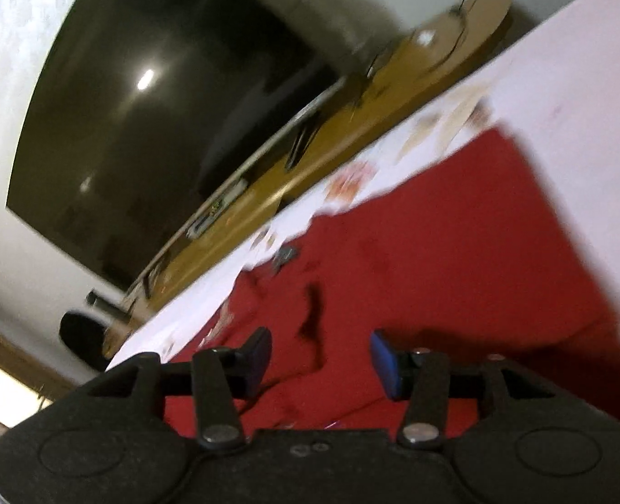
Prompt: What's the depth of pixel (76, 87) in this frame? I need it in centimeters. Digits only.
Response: 65.5

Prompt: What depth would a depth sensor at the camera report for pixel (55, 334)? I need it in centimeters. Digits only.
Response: 195.0

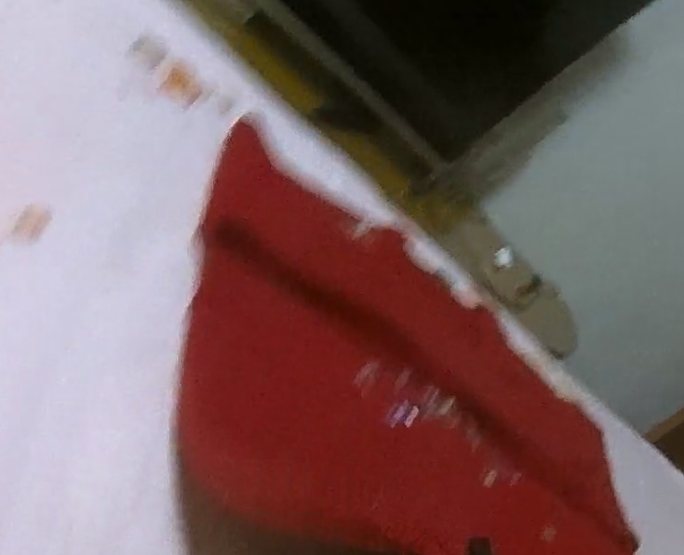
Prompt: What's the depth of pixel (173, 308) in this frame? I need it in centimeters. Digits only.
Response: 29.9

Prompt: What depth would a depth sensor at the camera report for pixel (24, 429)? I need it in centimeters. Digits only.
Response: 20.1

